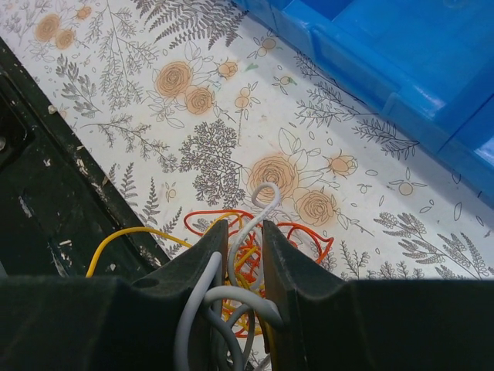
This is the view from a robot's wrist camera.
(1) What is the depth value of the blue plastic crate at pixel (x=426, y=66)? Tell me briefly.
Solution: The blue plastic crate at pixel (x=426, y=66) lies at roughly 8.9 inches from the camera.
